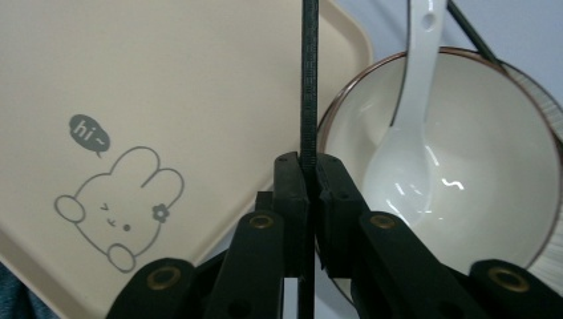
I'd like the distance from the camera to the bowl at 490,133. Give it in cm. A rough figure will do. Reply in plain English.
I'd estimate 16 cm.
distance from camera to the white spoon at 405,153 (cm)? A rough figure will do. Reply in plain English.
It's 16 cm away.
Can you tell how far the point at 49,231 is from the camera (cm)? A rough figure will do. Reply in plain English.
Looks like 19 cm.
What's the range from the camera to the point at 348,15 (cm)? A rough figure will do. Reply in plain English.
Roughly 20 cm from the viewpoint.
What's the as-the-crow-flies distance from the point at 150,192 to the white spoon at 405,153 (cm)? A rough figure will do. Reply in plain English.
Roughly 16 cm.
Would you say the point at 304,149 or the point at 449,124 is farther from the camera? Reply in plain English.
I think the point at 449,124.
